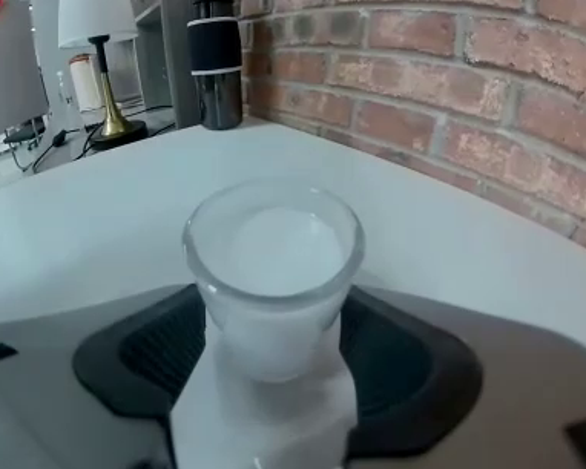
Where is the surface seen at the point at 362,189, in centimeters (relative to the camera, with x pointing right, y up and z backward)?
(7.8, 4.8, -25.2)

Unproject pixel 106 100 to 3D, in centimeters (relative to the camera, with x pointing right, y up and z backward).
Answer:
(-37.4, 25.0, -32.2)

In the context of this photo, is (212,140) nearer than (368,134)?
No

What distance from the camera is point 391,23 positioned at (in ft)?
0.638

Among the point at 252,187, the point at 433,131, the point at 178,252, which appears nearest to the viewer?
the point at 252,187

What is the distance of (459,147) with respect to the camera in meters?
0.232

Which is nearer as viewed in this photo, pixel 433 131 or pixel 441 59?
pixel 441 59

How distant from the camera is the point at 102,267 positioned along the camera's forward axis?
0.501 ft

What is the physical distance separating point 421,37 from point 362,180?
182 millimetres

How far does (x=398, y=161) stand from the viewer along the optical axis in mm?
296

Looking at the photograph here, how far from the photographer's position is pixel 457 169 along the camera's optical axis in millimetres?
247

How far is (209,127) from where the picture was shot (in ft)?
1.219

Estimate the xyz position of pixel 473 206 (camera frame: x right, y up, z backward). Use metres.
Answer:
(0.205, 0.022, -0.233)

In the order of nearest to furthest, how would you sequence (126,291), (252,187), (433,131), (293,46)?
(252,187) → (126,291) → (433,131) → (293,46)

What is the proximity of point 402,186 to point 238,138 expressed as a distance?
25.6 cm

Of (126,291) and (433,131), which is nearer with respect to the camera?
(126,291)

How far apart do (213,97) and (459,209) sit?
38.9 centimetres

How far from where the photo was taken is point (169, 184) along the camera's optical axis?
242 mm

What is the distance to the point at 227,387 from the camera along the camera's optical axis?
0.365 ft

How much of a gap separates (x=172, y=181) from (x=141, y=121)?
31.4 cm

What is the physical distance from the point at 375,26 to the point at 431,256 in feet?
0.886

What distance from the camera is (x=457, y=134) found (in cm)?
22.5

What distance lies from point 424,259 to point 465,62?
0.210 meters
